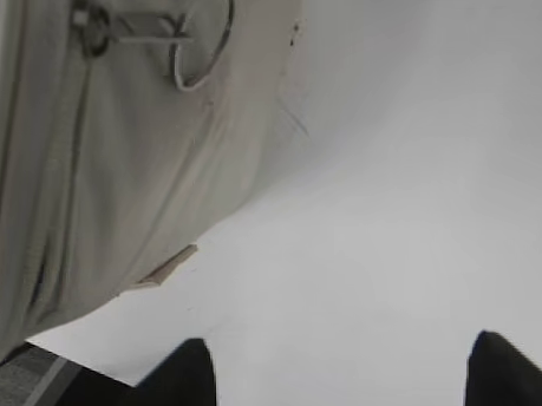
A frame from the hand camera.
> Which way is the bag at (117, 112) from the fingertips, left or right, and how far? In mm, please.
left by 50
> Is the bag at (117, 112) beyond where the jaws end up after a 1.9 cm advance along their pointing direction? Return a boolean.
True
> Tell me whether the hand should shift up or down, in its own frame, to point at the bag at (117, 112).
up
